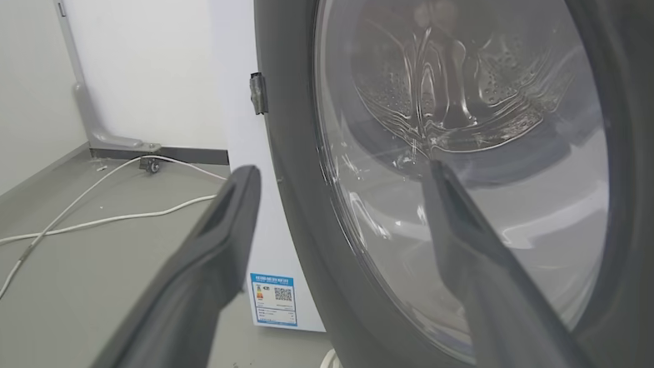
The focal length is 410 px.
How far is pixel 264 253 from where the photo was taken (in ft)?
2.047

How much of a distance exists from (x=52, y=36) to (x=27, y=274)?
60.9 cm

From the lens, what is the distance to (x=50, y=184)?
1.157 meters

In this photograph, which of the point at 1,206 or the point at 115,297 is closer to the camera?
the point at 115,297

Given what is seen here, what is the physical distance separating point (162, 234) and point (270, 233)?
1.665 feet

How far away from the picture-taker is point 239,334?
0.741 m

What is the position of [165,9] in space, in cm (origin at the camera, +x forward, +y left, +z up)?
(103.6, 41.4, 44.6)

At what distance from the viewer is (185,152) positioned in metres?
1.277

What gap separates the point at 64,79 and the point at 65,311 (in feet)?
2.162

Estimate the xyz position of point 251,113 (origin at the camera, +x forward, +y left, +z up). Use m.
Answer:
(0.500, 0.092, 0.086)

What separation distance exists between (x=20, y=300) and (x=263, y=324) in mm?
508

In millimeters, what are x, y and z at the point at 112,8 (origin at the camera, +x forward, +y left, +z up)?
(1065, 561, 459)

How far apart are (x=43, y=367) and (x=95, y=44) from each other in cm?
82.0

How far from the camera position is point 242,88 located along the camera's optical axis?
48.5cm

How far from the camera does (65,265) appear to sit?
92.3 cm

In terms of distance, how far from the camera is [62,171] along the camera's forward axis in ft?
3.924

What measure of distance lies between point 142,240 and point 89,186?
0.348 m

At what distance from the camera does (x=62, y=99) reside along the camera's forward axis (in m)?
1.145

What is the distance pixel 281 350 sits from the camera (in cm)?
70.7
